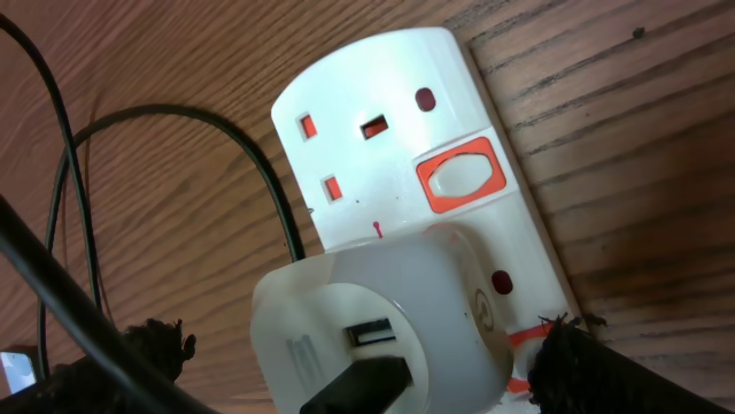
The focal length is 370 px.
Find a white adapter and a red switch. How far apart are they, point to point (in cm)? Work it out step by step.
White adapter: at (379, 322), depth ≈ 8.1 cm
Red switch: at (462, 174), depth ≈ 10.3 cm
Gap across the image ≈ 4.2 cm
Depth gap = 10.3 − 8.1 = 2.2 cm
Distance = √(gap across the image² + depth gap²) = √(4.2² + 2.2²) = 4.7 cm
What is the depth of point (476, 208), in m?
0.103
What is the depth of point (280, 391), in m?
0.102
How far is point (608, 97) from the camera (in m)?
0.104
